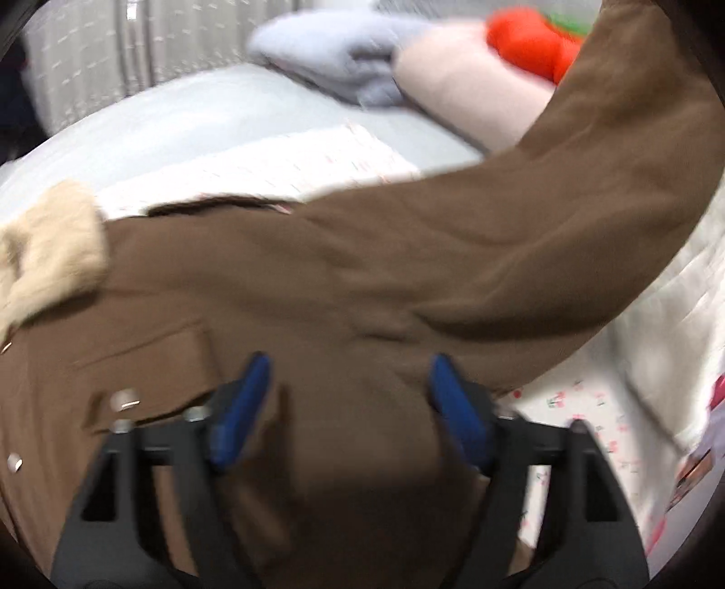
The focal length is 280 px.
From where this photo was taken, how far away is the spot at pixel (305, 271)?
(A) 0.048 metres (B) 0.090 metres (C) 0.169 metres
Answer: (C)
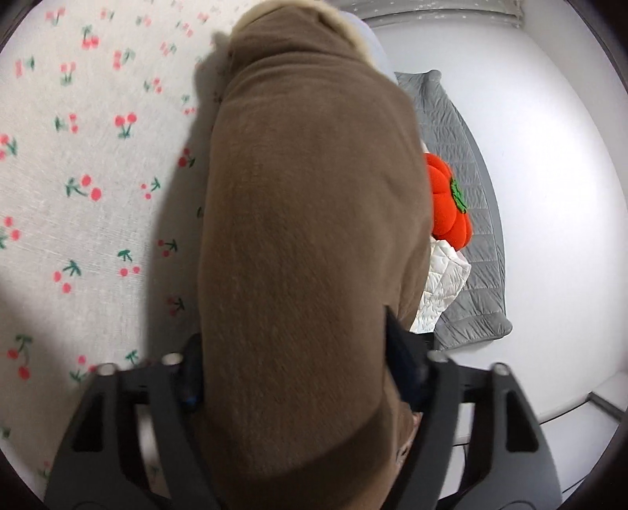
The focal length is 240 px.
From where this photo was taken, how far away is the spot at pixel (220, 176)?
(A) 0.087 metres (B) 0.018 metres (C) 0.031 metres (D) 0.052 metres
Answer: (A)
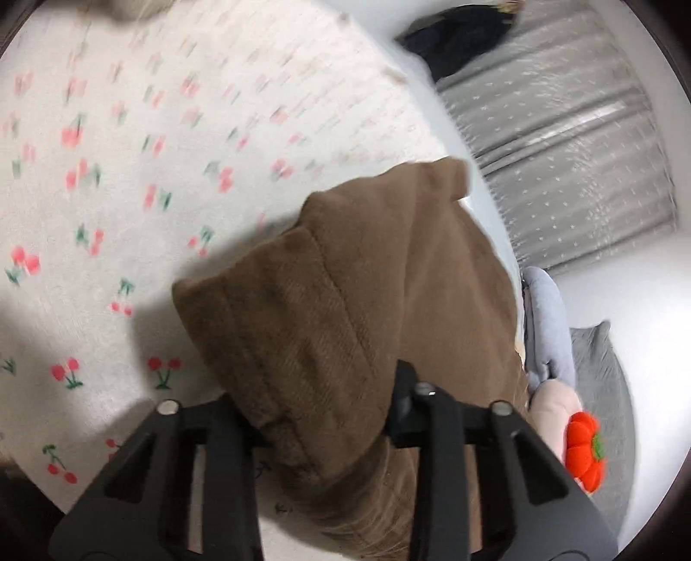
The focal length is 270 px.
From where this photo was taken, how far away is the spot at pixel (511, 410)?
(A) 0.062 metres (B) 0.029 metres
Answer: (A)
